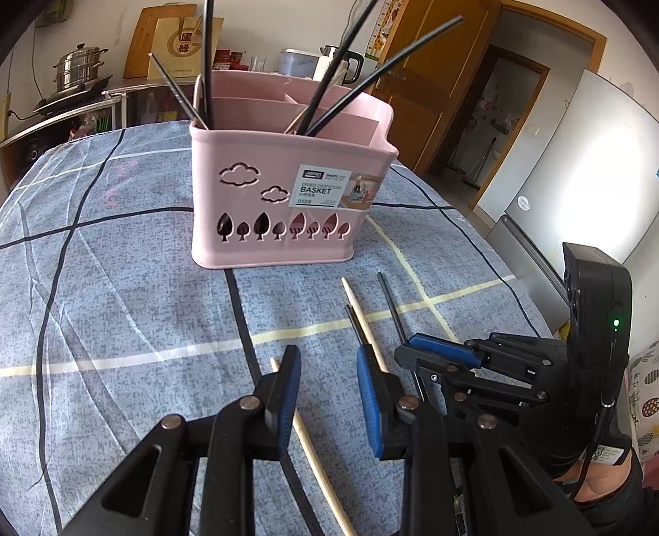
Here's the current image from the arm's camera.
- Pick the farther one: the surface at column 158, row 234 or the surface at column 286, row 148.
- The surface at column 158, row 234
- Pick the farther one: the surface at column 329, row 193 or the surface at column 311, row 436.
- The surface at column 329, row 193
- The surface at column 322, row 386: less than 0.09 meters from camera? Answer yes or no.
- No
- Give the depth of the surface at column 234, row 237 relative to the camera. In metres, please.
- Approximately 0.188 meters
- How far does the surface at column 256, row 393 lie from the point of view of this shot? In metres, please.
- Approximately 0.083 meters
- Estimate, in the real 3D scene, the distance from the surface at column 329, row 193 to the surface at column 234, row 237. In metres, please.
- Approximately 0.077 meters
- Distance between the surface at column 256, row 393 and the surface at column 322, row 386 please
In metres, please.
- Approximately 0.079 meters
